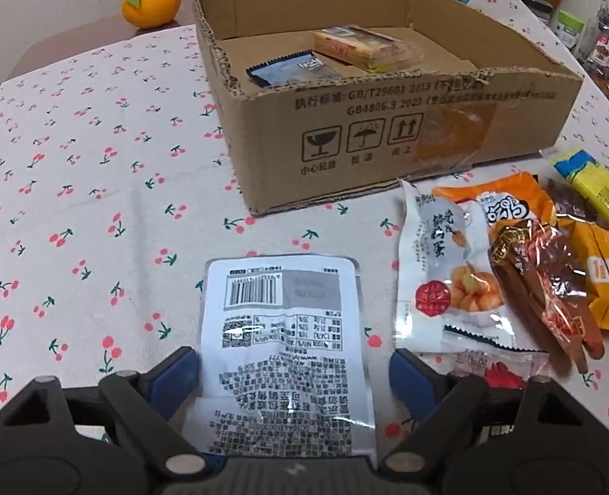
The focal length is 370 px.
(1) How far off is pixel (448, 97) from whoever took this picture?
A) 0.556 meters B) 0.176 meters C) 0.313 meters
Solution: B) 0.176 meters
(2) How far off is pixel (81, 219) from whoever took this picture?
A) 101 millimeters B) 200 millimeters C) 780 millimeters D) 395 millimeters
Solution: B) 200 millimeters
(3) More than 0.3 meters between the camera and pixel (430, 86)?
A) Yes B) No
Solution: B) No
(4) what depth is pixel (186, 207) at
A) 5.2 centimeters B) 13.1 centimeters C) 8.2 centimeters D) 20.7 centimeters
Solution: D) 20.7 centimeters
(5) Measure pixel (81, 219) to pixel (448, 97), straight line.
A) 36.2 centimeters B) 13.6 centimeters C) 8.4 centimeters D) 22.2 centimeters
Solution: D) 22.2 centimeters
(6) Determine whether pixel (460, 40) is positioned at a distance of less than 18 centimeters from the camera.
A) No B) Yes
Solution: A) No
